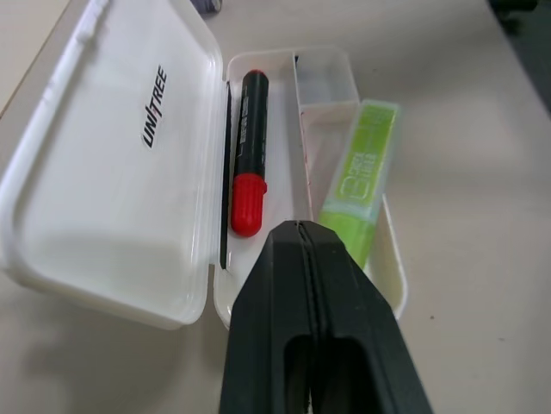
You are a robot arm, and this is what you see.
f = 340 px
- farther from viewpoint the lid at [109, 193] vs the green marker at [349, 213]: the green marker
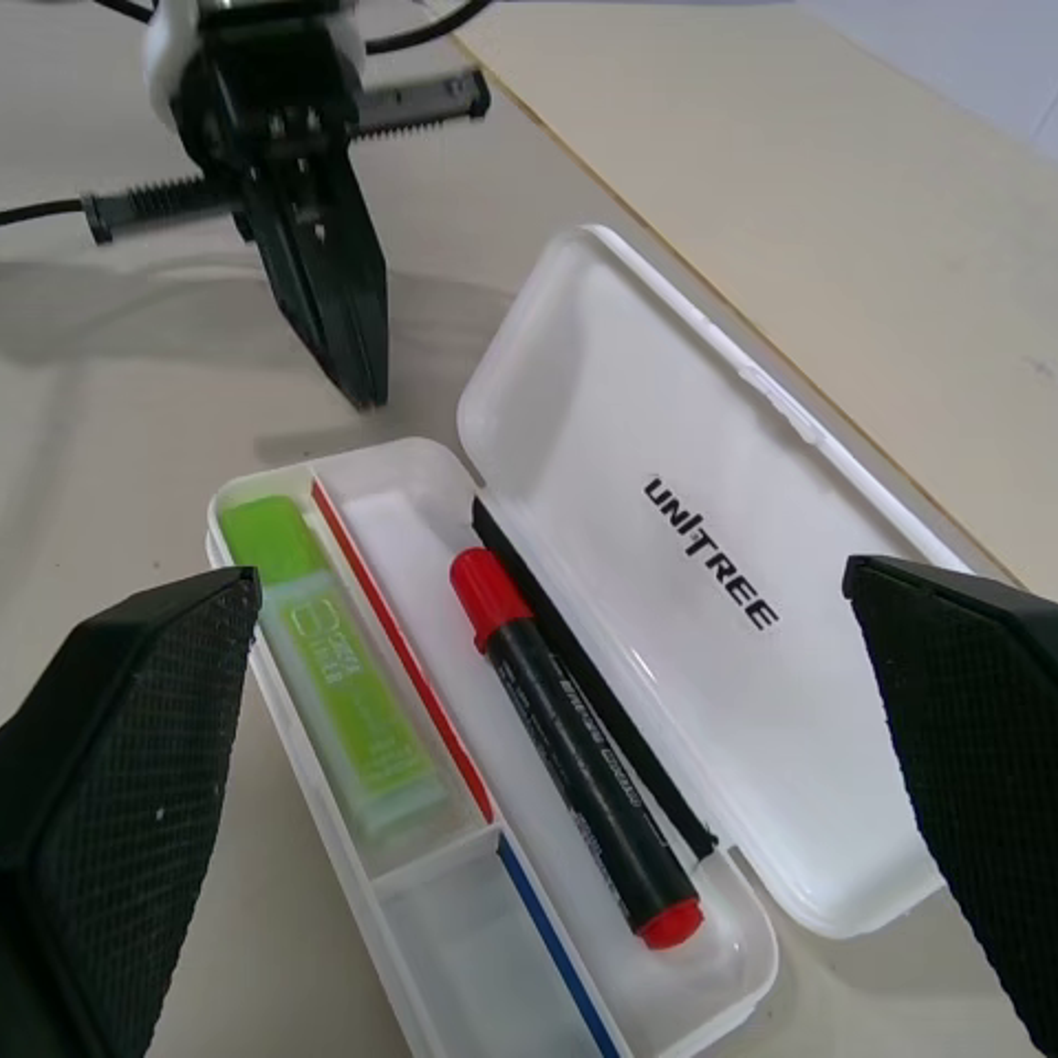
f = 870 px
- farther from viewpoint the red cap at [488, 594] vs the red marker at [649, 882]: the red cap
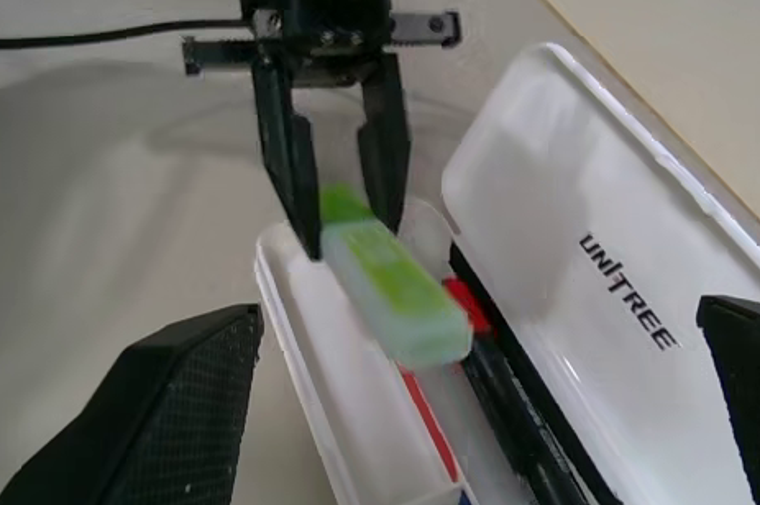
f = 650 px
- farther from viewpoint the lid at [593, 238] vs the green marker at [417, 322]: the lid
